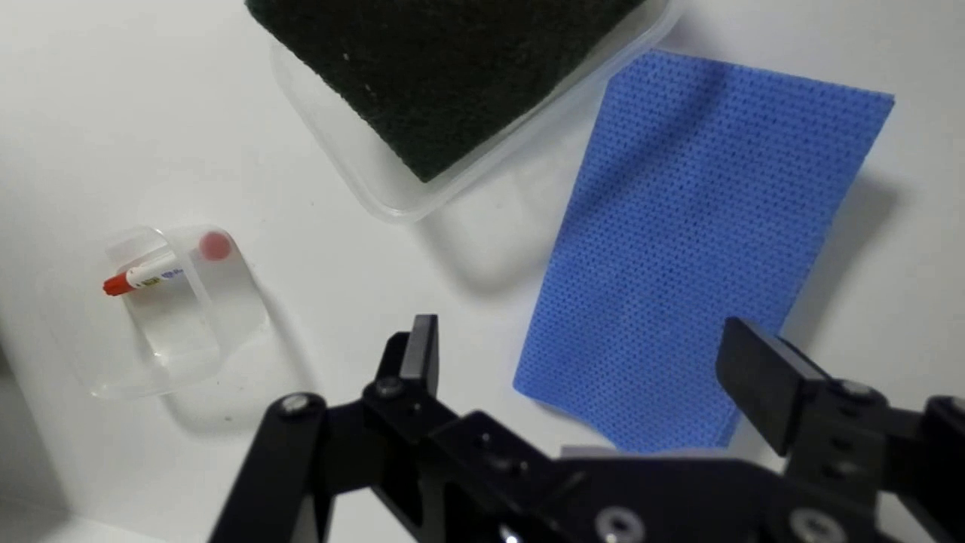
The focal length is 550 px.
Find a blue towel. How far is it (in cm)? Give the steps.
Position in the image: (678, 240)
Opposite edges: (589, 425), (763, 70)
Size in the image = sqrt((763 - 589)^2 + (425 - 70)^2) = 395 px
Physical size ≈ 20.7 cm
Distance from the camera = focal length * physical size / size in the image = 550 * 20.7 / 395 = 28.8 cm
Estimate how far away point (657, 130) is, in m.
0.257
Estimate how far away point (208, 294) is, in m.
0.369
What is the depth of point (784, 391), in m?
0.133
